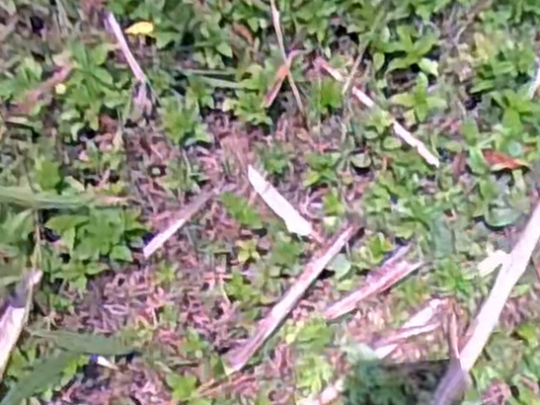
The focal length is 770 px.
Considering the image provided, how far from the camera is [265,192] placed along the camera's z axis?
74.5cm

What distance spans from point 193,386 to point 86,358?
107 millimetres

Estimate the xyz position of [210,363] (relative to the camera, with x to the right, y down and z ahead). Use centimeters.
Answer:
(-5.7, 15.5, 74.3)

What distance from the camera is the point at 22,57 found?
0.818 m

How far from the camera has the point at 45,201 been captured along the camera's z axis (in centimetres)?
75.6

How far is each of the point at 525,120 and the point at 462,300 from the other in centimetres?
20.7

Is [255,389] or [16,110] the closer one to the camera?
[255,389]

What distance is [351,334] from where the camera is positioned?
730 millimetres

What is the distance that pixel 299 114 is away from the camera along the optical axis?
32.98 inches

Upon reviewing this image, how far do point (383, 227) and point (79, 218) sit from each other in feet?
0.980

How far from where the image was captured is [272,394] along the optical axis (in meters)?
0.735

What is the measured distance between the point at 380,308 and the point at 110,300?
26.9cm

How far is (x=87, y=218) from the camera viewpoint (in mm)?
750

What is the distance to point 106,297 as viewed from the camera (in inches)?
30.46

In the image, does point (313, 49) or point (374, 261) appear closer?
point (374, 261)

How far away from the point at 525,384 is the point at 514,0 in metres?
0.457

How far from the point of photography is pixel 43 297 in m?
0.747

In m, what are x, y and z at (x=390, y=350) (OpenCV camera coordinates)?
(0.114, 0.140, 0.731)

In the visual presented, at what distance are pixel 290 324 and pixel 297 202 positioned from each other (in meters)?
0.122

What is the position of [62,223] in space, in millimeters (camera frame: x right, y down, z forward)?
(-206, 21, 766)

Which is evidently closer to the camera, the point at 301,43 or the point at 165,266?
the point at 165,266
